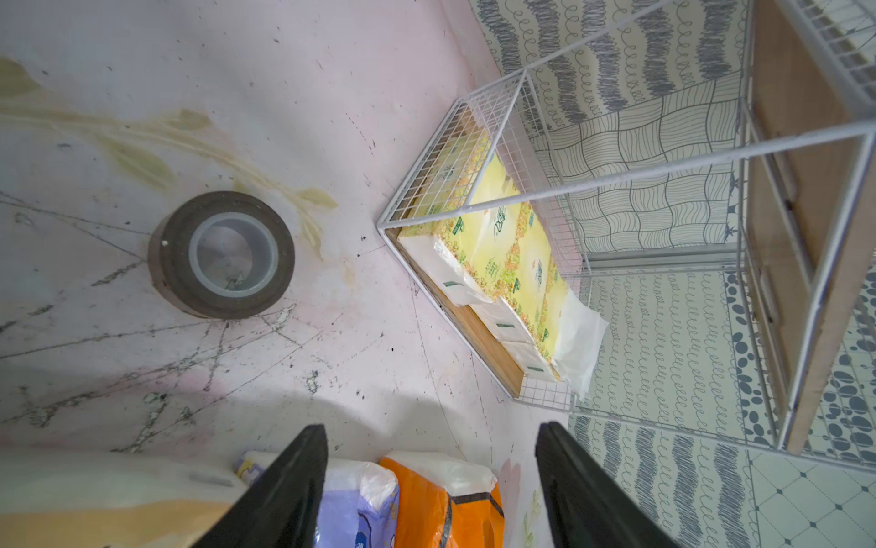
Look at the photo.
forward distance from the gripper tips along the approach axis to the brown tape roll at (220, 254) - 8.0 cm
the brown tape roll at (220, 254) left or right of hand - left
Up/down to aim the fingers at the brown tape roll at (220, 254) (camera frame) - up
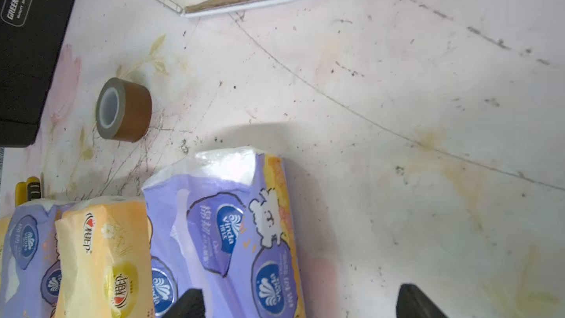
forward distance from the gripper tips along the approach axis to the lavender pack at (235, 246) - 4.0 cm
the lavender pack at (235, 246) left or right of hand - left
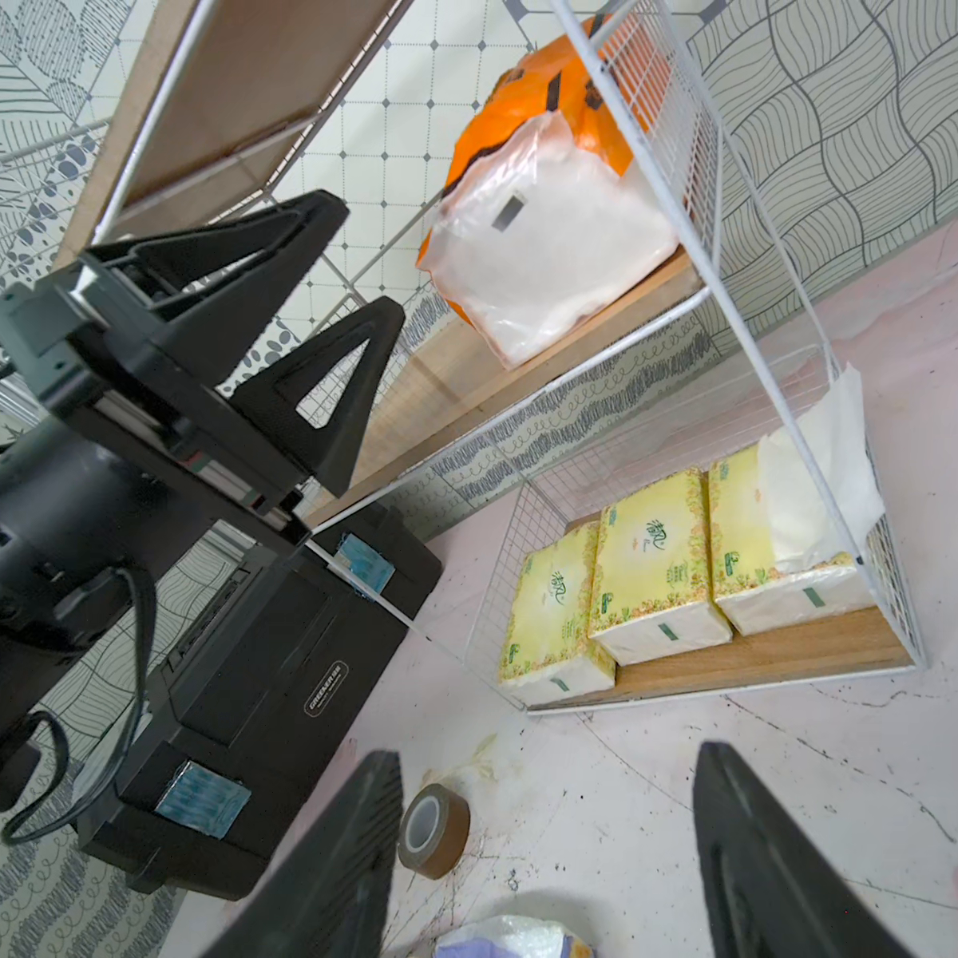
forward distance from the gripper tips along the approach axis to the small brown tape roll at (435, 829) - 19.3 cm
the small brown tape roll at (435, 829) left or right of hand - left
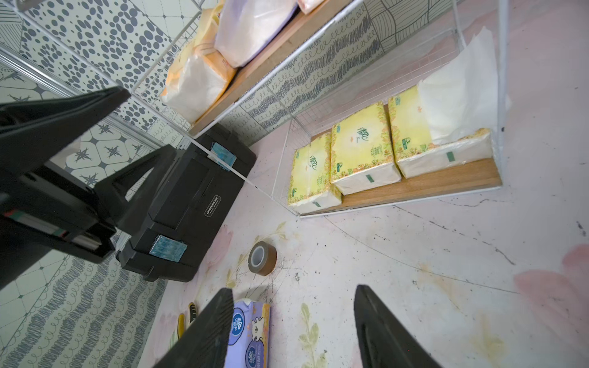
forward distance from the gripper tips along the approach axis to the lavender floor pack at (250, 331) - 11.6 cm
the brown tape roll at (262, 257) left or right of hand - left
